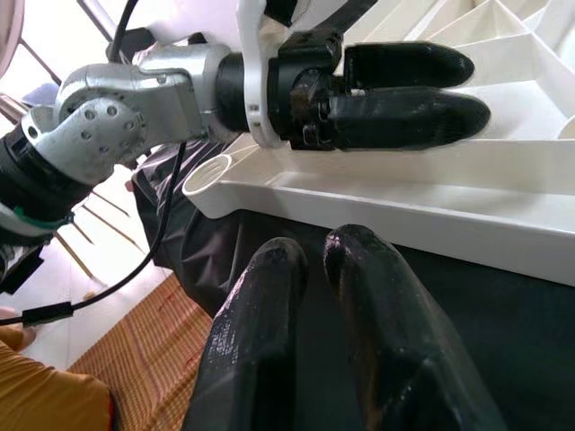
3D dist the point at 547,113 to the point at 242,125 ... 18.4 cm
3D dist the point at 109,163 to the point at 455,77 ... 21.0 cm
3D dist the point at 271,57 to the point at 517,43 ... 18.7 cm
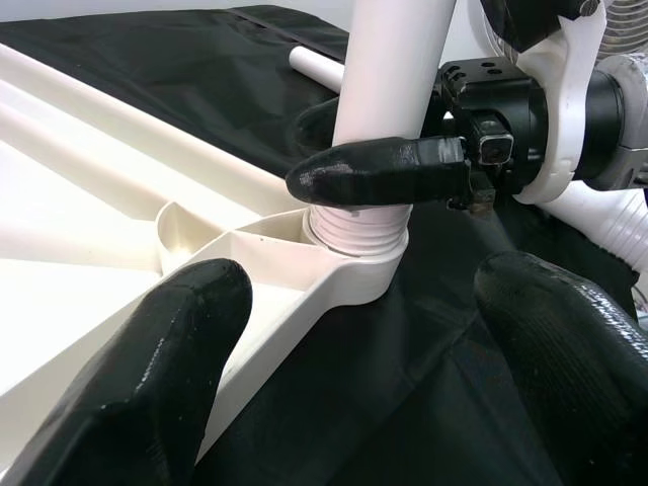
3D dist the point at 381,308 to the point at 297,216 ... 7.2 cm
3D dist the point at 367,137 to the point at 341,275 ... 7.0 cm
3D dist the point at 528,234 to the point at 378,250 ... 17.5 cm
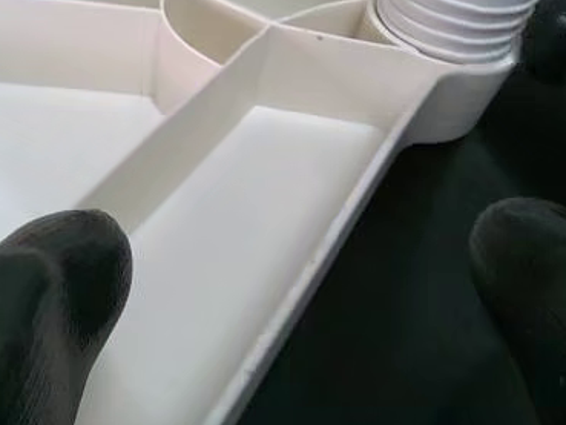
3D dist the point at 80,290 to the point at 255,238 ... 8.6 cm
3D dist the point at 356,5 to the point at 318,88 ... 3.2 cm
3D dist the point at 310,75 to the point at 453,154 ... 6.7 cm
